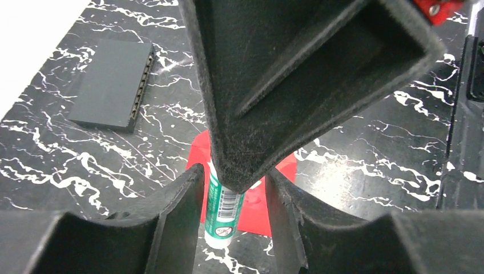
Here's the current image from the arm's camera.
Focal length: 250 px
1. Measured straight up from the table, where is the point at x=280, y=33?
about 32 cm
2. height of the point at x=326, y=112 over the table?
about 30 cm
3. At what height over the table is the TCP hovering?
about 23 cm
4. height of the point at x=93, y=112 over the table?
about 2 cm
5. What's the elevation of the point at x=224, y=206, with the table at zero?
about 25 cm
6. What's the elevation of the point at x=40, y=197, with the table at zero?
about 0 cm
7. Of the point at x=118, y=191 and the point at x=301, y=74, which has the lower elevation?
the point at x=118, y=191
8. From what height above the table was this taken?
about 37 cm
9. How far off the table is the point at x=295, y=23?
about 32 cm
